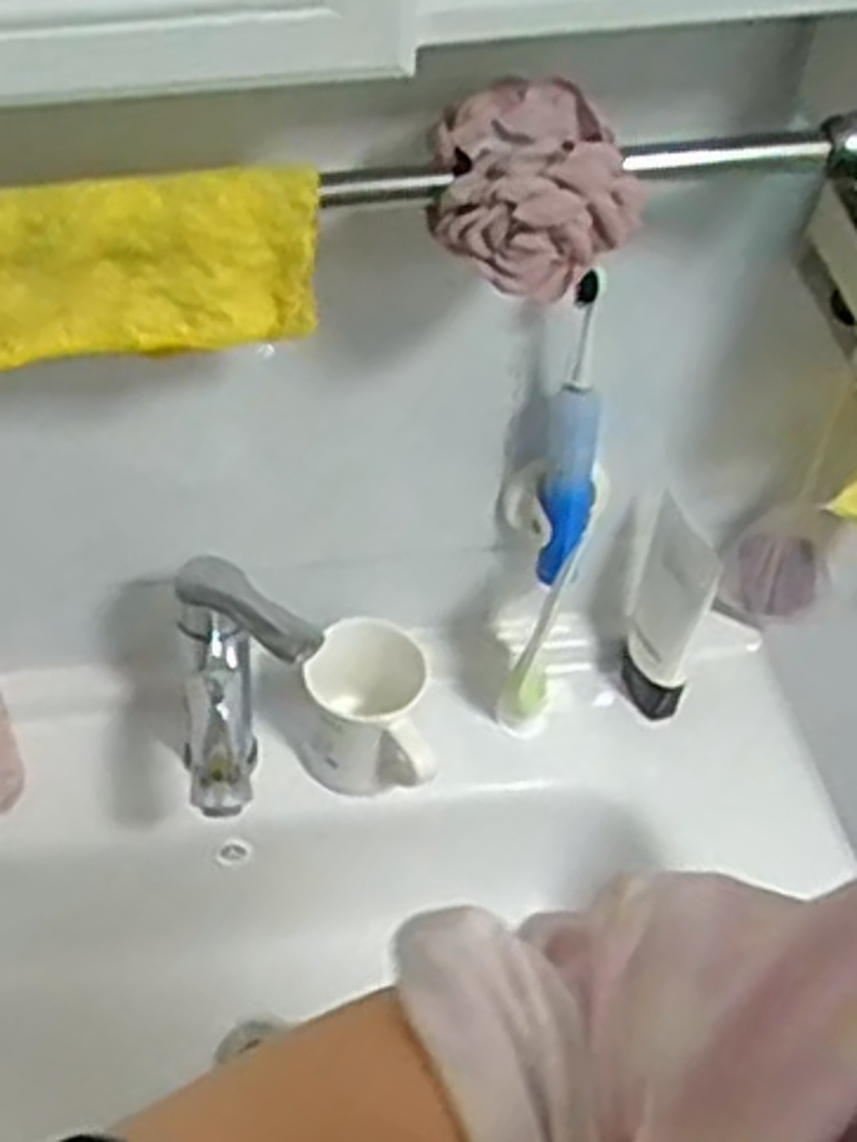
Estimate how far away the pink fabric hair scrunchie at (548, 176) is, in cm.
63.8
